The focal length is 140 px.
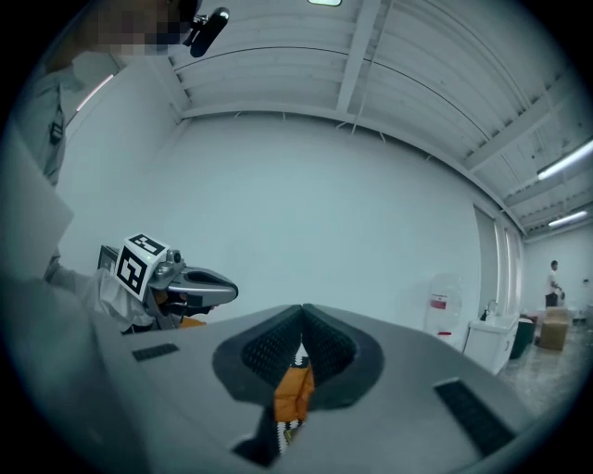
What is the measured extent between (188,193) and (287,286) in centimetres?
107.5

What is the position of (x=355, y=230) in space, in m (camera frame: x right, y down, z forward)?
(0.383, -0.030, 0.931)

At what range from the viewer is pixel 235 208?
36.60 inches

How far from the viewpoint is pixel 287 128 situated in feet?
3.635

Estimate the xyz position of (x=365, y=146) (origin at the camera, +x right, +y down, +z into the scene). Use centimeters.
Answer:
(60.8, -82.7, 110.2)

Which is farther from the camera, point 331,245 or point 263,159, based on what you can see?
point 263,159

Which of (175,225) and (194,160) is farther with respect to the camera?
(194,160)

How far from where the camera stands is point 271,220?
3.021 feet

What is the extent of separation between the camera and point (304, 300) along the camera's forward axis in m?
0.827

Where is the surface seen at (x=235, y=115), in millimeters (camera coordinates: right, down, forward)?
(-678, -1265, 1117)

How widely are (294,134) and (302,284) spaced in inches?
48.92

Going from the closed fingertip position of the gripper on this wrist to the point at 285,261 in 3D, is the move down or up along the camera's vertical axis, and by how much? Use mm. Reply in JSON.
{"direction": "down", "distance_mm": 114}

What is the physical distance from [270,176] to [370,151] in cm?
93.7

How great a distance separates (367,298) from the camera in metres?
0.841

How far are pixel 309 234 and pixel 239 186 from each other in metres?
0.637

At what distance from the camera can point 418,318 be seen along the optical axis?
0.812 metres

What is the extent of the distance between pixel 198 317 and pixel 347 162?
1.636 meters

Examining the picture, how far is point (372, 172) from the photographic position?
1042mm

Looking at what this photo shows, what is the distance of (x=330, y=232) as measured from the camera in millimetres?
920

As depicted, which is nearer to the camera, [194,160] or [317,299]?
[317,299]

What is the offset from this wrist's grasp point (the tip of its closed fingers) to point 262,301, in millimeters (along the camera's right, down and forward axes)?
(-230, 365, 708)

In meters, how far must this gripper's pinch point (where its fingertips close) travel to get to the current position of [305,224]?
0.829

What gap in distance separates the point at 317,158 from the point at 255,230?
0.750 metres

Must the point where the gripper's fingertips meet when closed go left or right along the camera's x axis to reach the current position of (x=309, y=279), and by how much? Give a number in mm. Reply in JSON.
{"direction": "right", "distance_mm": 68}

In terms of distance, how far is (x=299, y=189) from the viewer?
3.207 ft
